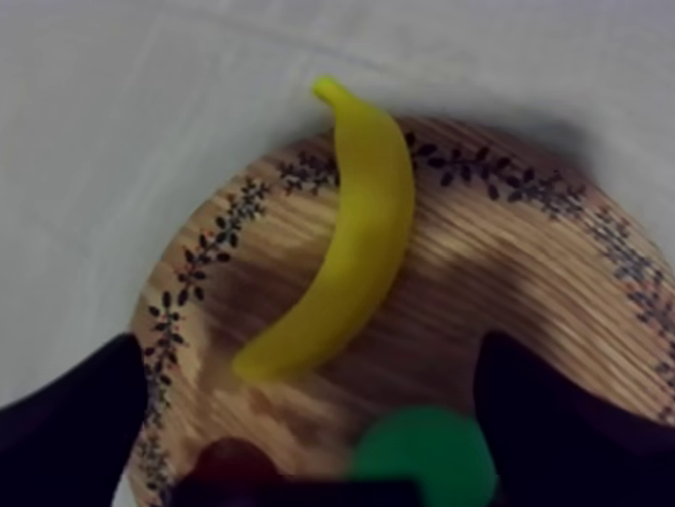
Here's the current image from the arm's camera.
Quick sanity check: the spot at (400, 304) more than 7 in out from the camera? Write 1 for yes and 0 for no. 1
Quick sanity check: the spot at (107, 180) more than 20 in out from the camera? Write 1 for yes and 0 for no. 0
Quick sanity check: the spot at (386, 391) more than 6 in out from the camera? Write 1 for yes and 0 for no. 1
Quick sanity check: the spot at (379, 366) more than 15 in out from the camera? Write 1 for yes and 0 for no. 0
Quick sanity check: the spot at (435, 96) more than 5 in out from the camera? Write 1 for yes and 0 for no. 1
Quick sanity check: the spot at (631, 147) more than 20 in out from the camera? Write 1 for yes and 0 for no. 0
